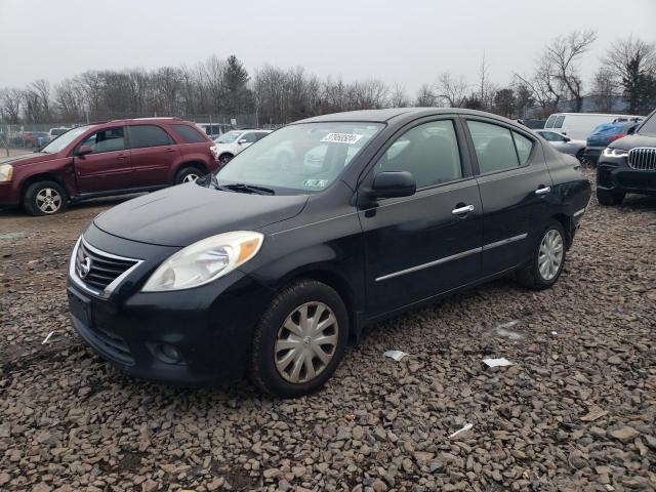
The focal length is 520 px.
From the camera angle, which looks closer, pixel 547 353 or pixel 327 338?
pixel 327 338

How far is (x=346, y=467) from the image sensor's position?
2.51 m

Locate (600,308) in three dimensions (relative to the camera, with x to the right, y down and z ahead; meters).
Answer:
(2.32, 0.53, 4.43)

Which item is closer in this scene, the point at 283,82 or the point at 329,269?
the point at 329,269

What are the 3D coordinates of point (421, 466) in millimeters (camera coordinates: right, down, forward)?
(452, 1065, 2512)

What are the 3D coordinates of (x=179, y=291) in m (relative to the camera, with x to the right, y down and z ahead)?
(-0.75, 0.23, 2.65)

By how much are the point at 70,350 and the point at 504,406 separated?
291cm

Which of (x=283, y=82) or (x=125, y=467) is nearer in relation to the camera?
(x=125, y=467)

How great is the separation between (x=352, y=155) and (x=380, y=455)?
1863 mm

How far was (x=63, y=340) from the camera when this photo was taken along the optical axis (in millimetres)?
3807

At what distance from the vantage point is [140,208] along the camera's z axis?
3.44m

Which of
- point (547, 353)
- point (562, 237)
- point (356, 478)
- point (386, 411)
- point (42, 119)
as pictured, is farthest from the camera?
point (42, 119)

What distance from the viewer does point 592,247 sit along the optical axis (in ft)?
20.8

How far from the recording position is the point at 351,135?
12.1 ft

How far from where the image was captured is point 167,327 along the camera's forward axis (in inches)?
104

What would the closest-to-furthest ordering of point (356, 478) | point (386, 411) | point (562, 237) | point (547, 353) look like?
1. point (356, 478)
2. point (386, 411)
3. point (547, 353)
4. point (562, 237)

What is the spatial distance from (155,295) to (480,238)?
2.45 metres

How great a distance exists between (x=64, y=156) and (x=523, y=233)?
8.23 metres

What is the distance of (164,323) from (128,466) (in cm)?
71

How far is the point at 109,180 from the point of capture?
9.73m

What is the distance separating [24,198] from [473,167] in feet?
27.2

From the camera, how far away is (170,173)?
10352 mm

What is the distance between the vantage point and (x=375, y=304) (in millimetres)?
3367
